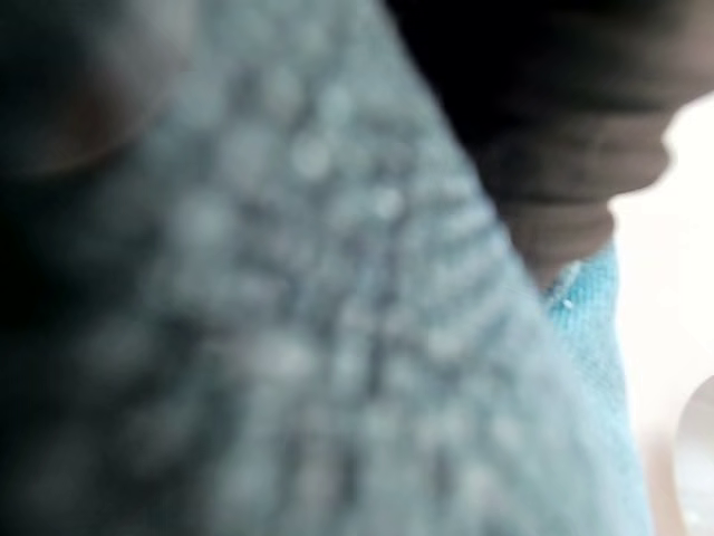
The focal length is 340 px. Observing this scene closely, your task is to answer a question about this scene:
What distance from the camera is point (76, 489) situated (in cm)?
4.4

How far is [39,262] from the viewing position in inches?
1.93

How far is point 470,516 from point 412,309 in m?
0.04

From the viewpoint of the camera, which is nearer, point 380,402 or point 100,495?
point 100,495

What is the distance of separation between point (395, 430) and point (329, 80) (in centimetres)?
8.0

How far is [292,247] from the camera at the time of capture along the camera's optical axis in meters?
0.07

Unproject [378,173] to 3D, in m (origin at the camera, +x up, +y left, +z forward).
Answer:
(0.026, -0.003, 0.086)

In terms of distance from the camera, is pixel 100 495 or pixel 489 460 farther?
pixel 489 460

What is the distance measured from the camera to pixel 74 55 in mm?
54

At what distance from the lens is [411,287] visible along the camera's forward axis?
0.08m

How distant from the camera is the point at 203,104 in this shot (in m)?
0.07

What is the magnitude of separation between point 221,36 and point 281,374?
6.7 centimetres

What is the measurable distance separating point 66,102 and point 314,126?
1.74 inches

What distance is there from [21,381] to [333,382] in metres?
0.04

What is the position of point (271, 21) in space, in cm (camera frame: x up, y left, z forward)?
(5.5, 2.1, 7.3)

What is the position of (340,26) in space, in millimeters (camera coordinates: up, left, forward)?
(62, 7, 83)

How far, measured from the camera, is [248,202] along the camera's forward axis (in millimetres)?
67

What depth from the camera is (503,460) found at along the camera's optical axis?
7.3 cm

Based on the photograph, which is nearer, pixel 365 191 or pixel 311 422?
pixel 311 422

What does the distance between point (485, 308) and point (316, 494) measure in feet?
0.20

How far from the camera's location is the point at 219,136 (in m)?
0.07
